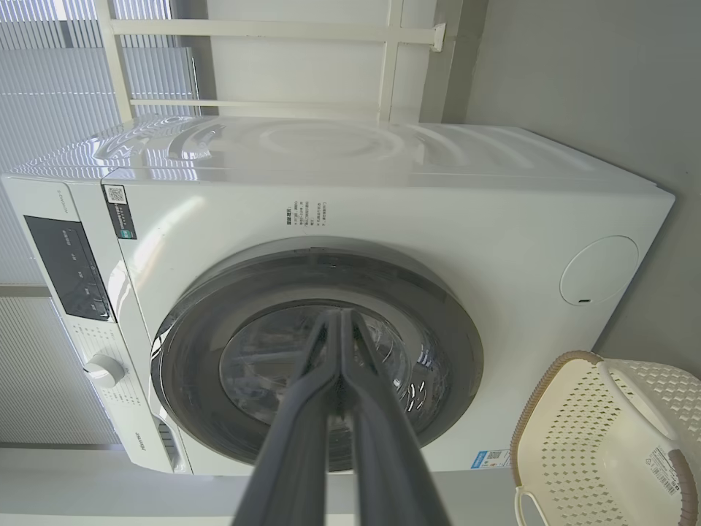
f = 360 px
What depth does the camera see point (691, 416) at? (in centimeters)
Around 35.1 centimeters.

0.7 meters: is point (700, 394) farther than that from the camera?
no

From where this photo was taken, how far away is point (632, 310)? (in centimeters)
Roughly 49.6 centimeters.

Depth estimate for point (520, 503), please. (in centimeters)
That's 51.8 centimeters.

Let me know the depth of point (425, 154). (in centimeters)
It's 50.7 centimeters away.

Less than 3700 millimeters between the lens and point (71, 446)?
yes

